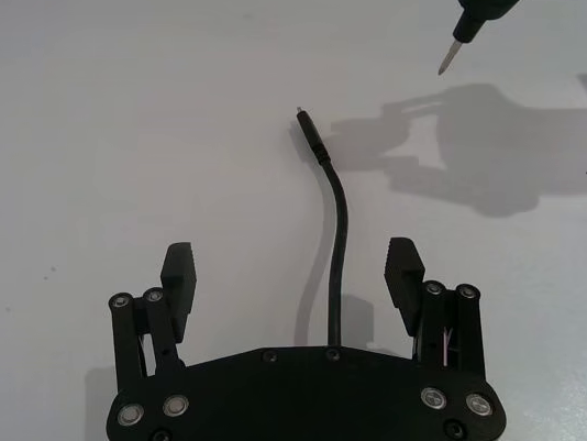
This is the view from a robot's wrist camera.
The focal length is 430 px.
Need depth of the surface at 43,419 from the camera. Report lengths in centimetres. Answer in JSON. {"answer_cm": 20}
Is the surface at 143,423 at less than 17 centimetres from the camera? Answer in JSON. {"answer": true}
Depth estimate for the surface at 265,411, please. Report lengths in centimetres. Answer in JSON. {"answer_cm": 10}
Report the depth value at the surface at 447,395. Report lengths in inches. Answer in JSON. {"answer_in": 4}
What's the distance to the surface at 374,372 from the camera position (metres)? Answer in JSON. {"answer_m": 0.11}
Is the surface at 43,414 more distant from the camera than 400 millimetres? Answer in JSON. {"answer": false}
